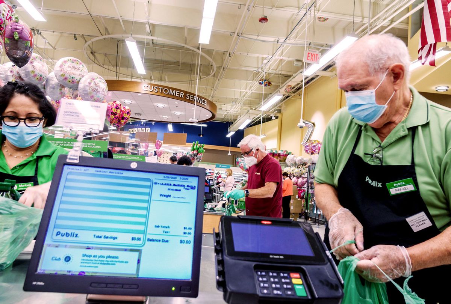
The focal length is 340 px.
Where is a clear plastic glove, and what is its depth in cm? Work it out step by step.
Position in the image: (385, 262)
Opposite edges: (356, 265), (410, 261)
Apparent span = sqrt((410 - 356)^2 + (265 - 261)^2) = 54 px
True span: about 14.8 cm
Depth = focal length * true span / apparent span = 340 * 14.8 / 54 = 93.2 cm
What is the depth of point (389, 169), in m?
1.122
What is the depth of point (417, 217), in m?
1.060
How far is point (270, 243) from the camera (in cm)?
86.4
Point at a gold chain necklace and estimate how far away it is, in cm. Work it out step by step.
Position in the image: (20, 156)
Opposite edges: (4, 151), (35, 151)
Apparent span = 35 - 4 = 31 px
True span: about 13.0 cm
Depth = focal length * true span / apparent span = 340 * 13.0 / 31 = 142.6 cm
